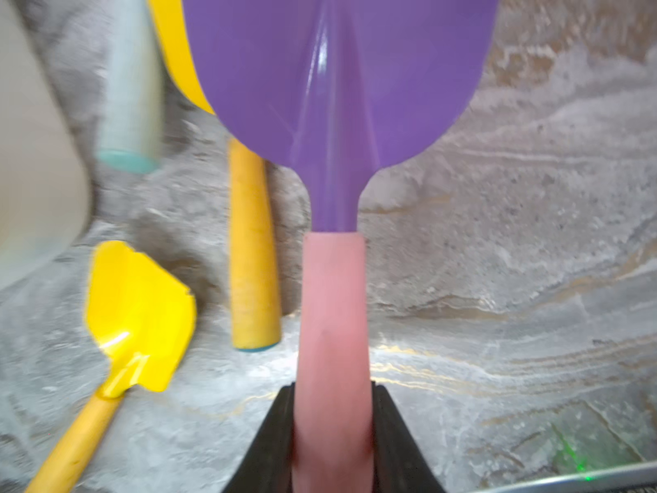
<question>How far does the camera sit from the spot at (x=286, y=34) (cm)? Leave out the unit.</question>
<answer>7.2</answer>
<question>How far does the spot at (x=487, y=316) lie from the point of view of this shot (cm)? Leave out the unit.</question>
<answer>14.4</answer>
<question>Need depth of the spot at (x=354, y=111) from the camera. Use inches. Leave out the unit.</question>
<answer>3.1</answer>
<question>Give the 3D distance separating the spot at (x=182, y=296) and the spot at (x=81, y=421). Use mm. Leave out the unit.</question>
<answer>117</answer>
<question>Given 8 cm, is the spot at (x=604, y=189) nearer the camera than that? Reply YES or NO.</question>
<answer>NO.</answer>
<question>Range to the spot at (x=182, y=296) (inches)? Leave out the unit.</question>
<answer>6.3</answer>
